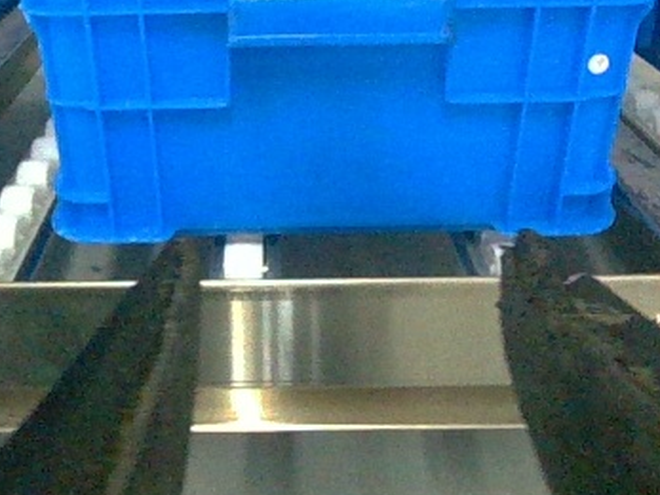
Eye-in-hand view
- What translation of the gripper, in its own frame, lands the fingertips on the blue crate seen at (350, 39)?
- Right by 1.2 in, down by 2.6 in and forward by 10.0 in.
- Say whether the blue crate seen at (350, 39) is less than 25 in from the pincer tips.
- Yes.
